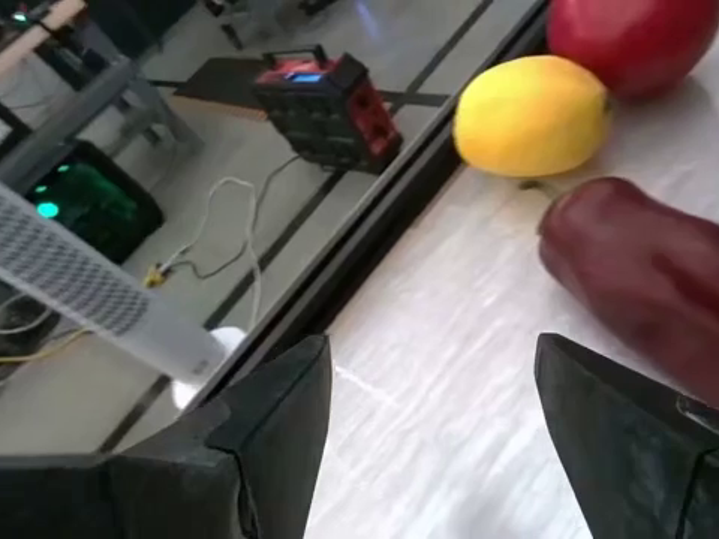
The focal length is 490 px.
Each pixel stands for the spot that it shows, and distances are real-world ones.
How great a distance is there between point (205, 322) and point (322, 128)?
0.80 meters

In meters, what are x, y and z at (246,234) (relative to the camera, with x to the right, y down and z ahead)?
(-0.441, -0.138, 1.943)

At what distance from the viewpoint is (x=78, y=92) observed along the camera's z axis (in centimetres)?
235.1

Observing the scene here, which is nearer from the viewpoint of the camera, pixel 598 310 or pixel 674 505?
pixel 674 505

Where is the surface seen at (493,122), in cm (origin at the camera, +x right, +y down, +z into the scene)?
(5.6, -6.2, 20.1)

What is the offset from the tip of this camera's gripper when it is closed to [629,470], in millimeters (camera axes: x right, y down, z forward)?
(23, 10, -40)

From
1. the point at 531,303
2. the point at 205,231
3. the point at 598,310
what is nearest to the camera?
the point at 598,310

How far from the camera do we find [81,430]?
171.4cm

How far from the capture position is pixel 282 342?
0.23 meters

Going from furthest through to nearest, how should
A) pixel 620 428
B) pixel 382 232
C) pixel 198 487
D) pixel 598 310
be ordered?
pixel 382 232
pixel 598 310
pixel 620 428
pixel 198 487

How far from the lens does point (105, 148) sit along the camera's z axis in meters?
2.68

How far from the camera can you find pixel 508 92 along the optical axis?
0.20 metres

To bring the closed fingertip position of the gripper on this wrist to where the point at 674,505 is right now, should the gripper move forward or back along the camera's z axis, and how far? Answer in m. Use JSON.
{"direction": "back", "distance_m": 0.050}

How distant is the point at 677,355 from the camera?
0.437 ft

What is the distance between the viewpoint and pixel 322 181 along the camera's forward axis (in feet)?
6.24

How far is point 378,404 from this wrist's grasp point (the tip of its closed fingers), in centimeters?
9.2

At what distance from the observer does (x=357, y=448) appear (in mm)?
186

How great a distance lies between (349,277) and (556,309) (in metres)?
0.10

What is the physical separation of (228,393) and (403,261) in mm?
166

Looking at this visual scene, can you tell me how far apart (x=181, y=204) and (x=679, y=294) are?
8.043 ft

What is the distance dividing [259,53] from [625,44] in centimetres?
329.9

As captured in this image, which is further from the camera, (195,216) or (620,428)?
(195,216)

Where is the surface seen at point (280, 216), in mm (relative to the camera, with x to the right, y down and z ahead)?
(-300, -205, 1897)

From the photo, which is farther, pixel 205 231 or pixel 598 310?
pixel 205 231

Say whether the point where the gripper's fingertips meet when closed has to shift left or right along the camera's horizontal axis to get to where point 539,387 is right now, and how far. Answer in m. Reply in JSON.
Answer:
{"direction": "right", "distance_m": 0.022}

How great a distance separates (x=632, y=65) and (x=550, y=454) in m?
0.16

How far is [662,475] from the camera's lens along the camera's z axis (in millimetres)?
61
